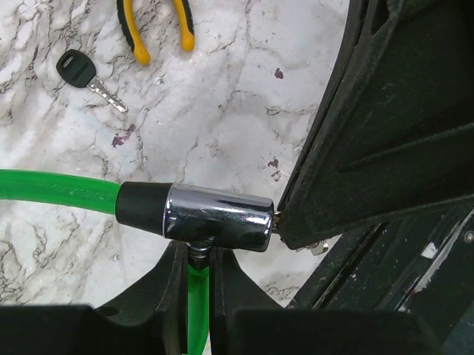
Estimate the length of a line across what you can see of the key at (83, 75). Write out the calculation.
Actual span: about 6.1 cm
Edges: (63, 55), (120, 112)
Apparent span = sqrt((120 - 63)^2 + (112 - 55)^2) = 81 px
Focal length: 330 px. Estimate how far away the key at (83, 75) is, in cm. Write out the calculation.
Depth = focal length * actual span / apparent span = 330 * 6.1 / 81 = 24.9 cm
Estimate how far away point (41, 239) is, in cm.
27.2
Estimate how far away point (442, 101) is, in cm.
9.6
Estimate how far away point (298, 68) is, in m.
0.29
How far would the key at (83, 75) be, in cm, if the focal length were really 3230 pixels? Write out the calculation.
Depth = focal length * actual span / apparent span = 3230 * 6.1 / 81 = 243.2 cm
